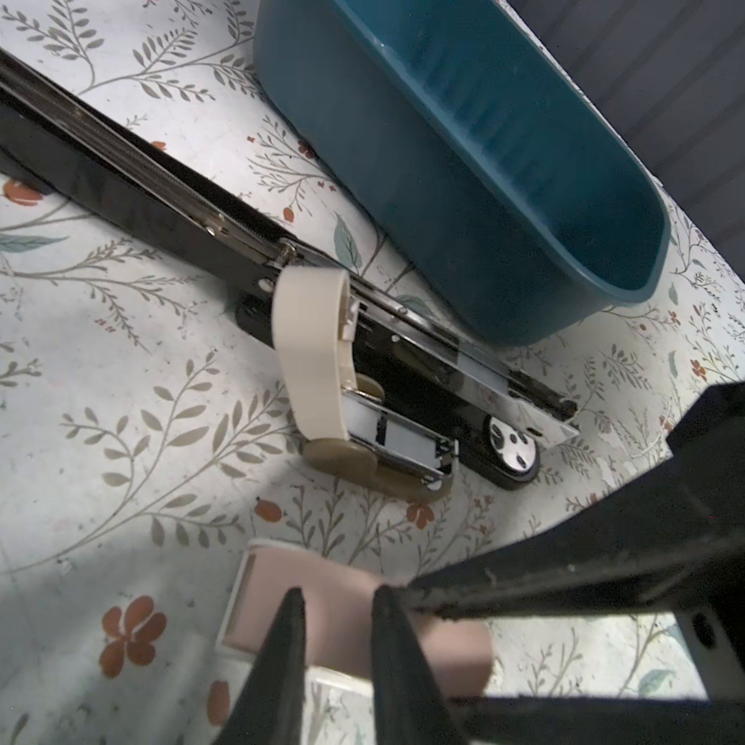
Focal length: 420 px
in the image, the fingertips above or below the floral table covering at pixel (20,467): Below.
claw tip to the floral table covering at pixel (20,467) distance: 93 millimeters.
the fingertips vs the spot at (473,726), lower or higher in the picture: Higher.
